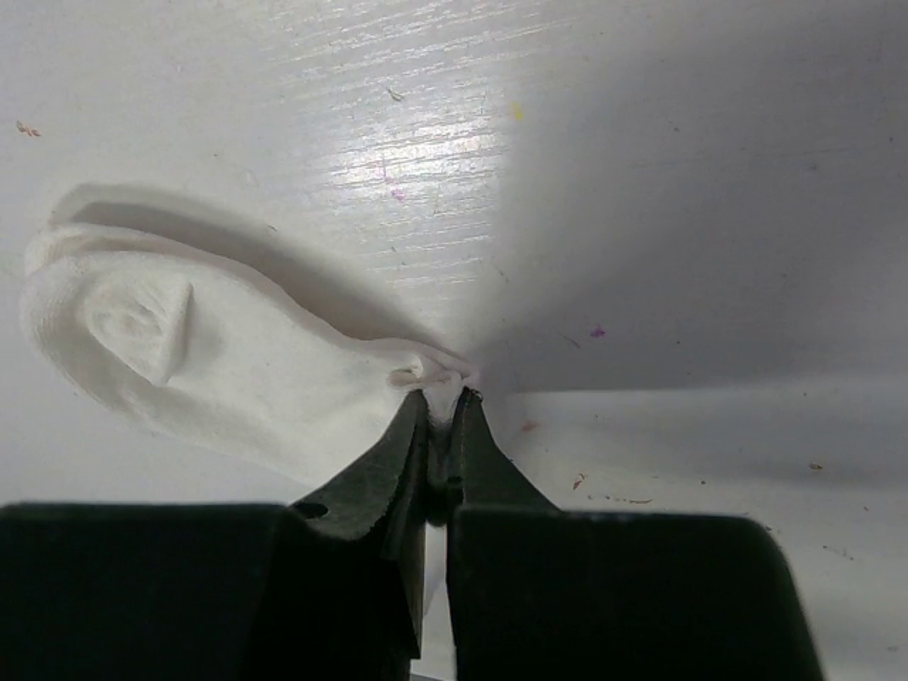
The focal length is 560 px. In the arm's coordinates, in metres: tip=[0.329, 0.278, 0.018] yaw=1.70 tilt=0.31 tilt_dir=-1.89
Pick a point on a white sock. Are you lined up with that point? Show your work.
White sock: at (172, 332)
Where the gripper would land: (455, 384)
Error right in the image ≈ -0.080 m
Error up in the image ≈ 0.009 m
Image right, in the arm's axes = (cos(yaw), sin(yaw)) = (cos(1.70), sin(1.70)) = (-0.129, 0.992)
Image up, in the arm's axes = (-sin(yaw), cos(yaw)) = (-0.992, -0.129)
Move = error right * image right + error up * image up = -0.080 * (-0.129, 0.992) + 0.009 * (-0.992, -0.129) = (0.001, -0.081) m
Goal = tip + move = (0.329, 0.278) + (0.001, -0.081) = (0.330, 0.197) m
Distance to move = sqrt(0.001^2 + (-0.081)^2) = 0.081 m
Lined up (within 0.02 m)? 0.081 >= 0.02, so no
